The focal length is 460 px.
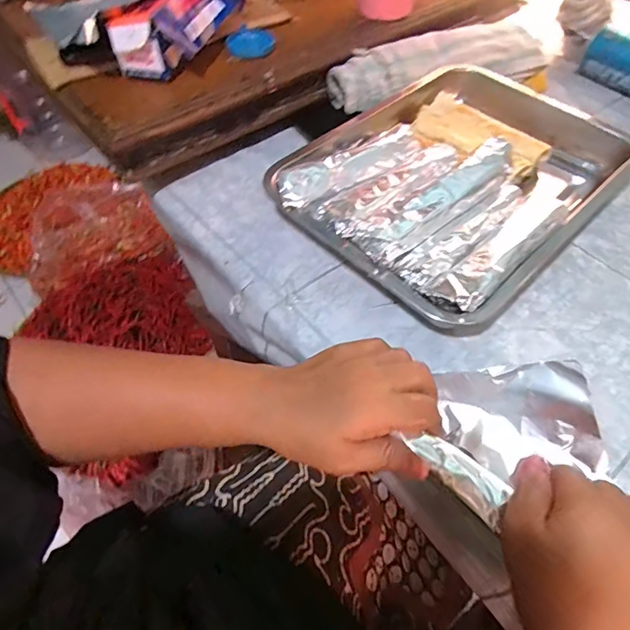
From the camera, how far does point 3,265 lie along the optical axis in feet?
4.798

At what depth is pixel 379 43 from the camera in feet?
1.867

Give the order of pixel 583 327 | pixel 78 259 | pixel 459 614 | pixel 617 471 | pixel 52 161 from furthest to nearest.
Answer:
pixel 52 161 → pixel 78 259 → pixel 459 614 → pixel 583 327 → pixel 617 471

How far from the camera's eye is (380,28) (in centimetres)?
56.7

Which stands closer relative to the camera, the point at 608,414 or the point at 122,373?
the point at 122,373

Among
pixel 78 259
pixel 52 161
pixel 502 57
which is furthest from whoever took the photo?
pixel 52 161

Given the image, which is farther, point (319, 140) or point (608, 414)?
point (319, 140)

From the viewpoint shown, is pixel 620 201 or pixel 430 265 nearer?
pixel 430 265

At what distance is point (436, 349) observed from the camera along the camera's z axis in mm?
387

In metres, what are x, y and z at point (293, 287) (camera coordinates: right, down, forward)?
(-0.020, -0.025, 0.430)

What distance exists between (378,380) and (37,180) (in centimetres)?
170.4

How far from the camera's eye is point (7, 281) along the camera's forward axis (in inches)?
56.62

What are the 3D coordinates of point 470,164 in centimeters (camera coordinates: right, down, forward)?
(13.9, -13.5, 40.6)

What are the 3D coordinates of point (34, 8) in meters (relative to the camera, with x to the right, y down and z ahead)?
(-0.343, -0.375, 0.562)

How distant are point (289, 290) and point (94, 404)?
0.629 feet

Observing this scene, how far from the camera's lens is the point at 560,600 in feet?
0.732

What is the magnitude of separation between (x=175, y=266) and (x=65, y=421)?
117.3 centimetres

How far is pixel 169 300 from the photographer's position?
4.219ft

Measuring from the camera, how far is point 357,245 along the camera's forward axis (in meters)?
0.407

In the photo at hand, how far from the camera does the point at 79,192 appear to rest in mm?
1520

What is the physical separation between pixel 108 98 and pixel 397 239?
35.1 cm

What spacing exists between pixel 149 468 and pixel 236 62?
1.996 ft
